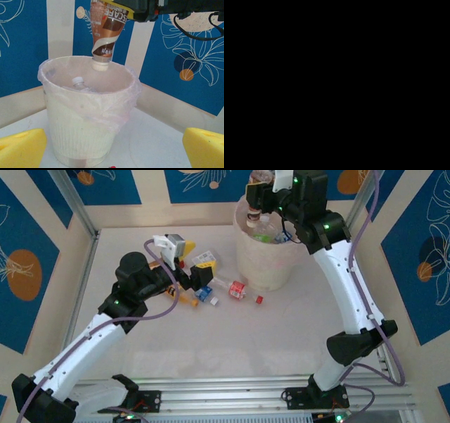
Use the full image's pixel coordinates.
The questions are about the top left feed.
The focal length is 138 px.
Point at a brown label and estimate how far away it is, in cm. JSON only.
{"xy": [106, 28], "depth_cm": 21.1}
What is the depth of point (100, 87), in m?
0.54
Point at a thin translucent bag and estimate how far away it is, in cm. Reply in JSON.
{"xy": [113, 110], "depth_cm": 30.4}
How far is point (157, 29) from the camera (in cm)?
67.9
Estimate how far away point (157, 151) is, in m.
0.55
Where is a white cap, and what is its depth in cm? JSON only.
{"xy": [77, 79], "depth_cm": 40.0}
